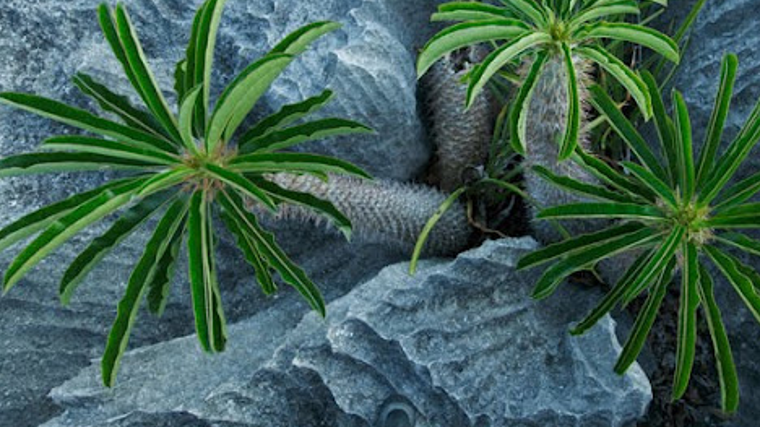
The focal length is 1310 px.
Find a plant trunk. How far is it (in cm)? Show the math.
Pixel: (385, 211)
Opposite edges: (270, 179), (475, 234)
Apparent size = sqrt((475 - 270)^2 + (234 - 179)^2) = 212 px
Actual size ≈ 25.8 cm
Distance = focal length * actual size / apparent size = 1310 * 25.8 / 212 = 159.4 cm
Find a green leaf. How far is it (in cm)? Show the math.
Pixel: (137, 291)
Opposite edges: (101, 380), (176, 200)
Apparent size = sqrt((176 - 101)^2 + (380 - 200)^2) = 195 px
Actual size ≈ 19.6 cm
Distance = focal length * actual size / apparent size = 1310 * 19.6 / 195 = 131.7 cm
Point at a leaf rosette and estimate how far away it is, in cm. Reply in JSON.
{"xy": [174, 174], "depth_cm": 130.0}
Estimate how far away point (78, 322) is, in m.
1.706
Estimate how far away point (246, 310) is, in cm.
173.2
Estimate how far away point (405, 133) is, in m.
1.699
